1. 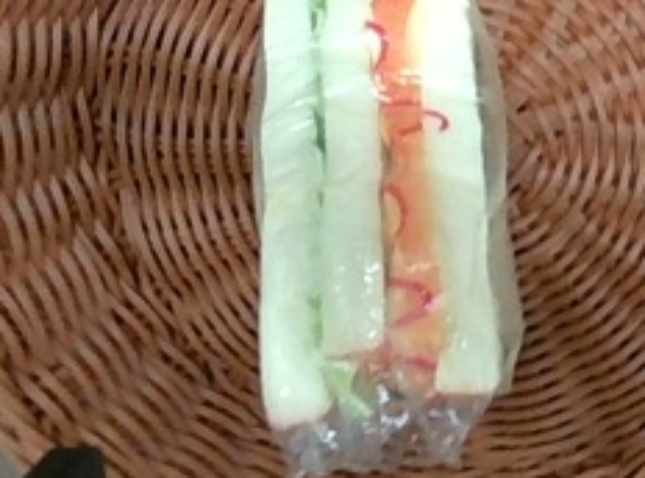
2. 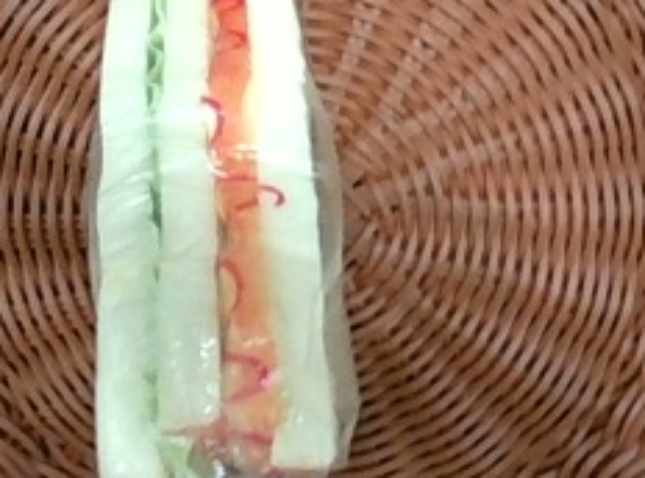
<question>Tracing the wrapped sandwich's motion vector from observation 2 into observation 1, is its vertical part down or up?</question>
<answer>up</answer>
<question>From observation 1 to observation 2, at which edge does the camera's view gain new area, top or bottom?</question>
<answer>top</answer>
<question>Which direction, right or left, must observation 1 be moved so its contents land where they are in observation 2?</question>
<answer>left</answer>
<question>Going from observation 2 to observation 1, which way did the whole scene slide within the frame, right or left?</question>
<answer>right</answer>
